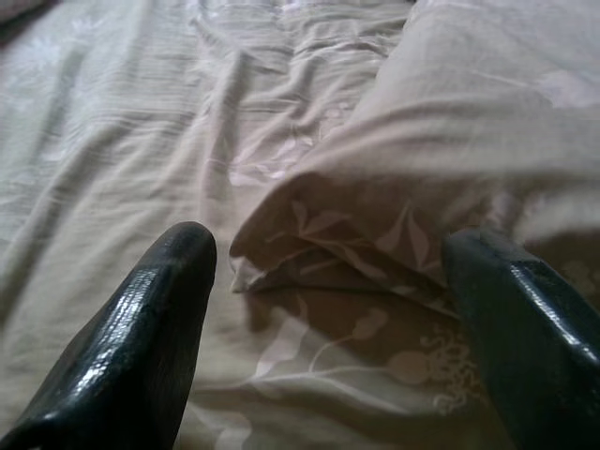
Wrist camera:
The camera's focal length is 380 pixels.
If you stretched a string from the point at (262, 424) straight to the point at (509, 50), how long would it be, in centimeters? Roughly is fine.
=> 36cm
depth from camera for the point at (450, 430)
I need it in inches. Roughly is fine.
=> 10in
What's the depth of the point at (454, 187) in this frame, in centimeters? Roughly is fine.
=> 23cm
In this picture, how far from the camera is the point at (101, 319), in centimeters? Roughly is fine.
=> 6cm
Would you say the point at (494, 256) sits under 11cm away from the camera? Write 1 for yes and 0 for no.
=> 1
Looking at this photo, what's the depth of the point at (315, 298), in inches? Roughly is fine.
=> 12in
